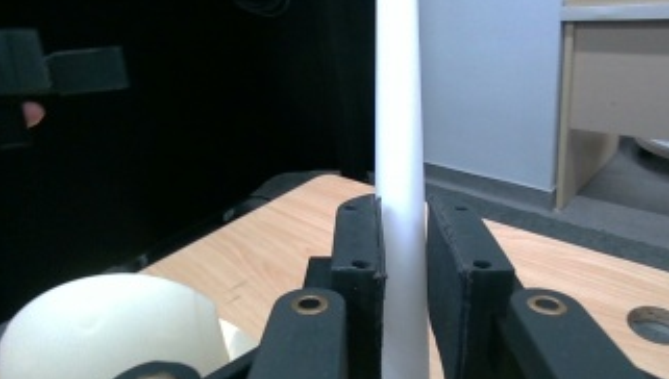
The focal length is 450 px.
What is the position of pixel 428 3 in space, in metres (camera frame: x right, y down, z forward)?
(0.344, -0.677, 1.644)

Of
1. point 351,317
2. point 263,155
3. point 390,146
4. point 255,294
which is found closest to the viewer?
point 351,317

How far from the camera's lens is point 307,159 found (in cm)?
184.4

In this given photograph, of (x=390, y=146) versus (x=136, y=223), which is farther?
(x=136, y=223)

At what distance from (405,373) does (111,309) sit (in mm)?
147

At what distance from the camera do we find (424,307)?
0.291 ft

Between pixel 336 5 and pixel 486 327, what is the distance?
163.0 centimetres

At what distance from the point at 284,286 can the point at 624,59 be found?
4.114 feet

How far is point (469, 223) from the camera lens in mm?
85

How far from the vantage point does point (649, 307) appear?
16.12 inches

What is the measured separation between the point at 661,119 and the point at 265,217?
1.209 meters

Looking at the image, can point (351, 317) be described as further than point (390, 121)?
No

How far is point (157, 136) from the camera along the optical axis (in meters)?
1.442

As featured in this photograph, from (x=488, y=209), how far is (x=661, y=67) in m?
0.713

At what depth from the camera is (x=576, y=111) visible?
1.429m

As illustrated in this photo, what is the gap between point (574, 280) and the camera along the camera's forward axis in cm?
46.1

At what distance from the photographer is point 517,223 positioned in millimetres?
1567

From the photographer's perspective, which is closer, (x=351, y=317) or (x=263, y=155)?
(x=351, y=317)

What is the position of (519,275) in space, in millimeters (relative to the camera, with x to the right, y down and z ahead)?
(205, 96, 484)

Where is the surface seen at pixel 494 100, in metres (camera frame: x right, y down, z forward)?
(0.580, -0.319, 1.607)

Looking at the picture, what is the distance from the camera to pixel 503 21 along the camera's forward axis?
1467 mm

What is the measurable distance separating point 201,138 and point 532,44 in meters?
1.122

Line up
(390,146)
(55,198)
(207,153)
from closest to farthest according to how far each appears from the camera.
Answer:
(390,146) < (55,198) < (207,153)
